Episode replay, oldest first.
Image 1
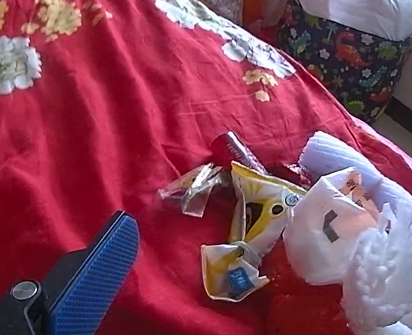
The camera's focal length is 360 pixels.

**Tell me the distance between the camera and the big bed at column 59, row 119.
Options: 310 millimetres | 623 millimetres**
310 millimetres

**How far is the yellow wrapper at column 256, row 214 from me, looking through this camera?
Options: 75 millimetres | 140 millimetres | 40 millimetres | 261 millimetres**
261 millimetres

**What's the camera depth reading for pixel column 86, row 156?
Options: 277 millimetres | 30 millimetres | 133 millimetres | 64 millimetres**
277 millimetres

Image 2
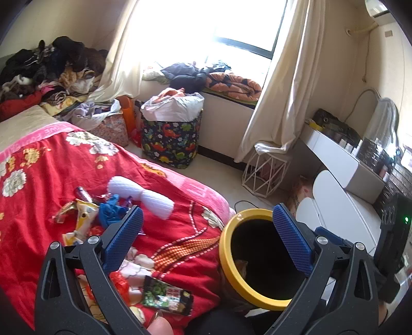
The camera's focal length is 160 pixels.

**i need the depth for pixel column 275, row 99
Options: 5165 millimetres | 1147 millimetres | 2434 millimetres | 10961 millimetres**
1147 millimetres

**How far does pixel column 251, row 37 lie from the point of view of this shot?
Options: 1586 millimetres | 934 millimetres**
1586 millimetres

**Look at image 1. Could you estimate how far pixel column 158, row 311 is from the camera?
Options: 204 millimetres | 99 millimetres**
204 millimetres

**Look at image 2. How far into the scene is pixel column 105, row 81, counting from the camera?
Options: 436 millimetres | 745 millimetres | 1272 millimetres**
1272 millimetres

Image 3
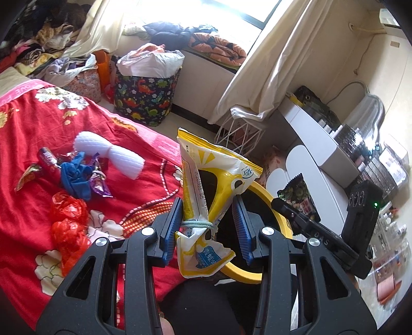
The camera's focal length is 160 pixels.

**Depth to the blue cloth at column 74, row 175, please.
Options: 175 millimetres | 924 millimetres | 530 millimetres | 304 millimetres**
175 millimetres

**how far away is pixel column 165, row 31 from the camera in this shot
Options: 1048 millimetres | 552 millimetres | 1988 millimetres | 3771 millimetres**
1048 millimetres

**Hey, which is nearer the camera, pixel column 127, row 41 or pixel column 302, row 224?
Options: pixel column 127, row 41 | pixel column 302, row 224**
pixel column 302, row 224

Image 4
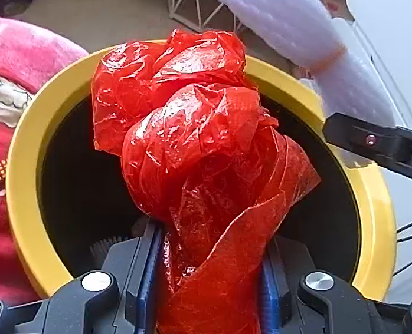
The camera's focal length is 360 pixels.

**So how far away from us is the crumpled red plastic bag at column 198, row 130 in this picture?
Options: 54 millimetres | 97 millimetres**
97 millimetres

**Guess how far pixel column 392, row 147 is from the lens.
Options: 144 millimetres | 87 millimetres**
144 millimetres

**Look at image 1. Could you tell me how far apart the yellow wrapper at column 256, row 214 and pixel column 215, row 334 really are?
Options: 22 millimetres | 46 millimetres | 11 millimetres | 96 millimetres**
96 millimetres

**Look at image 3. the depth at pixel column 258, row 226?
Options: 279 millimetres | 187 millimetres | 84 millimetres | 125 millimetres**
84 millimetres

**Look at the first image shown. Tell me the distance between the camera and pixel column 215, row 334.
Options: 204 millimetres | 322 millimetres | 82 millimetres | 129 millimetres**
204 millimetres

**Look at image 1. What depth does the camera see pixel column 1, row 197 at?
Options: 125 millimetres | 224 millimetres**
224 millimetres

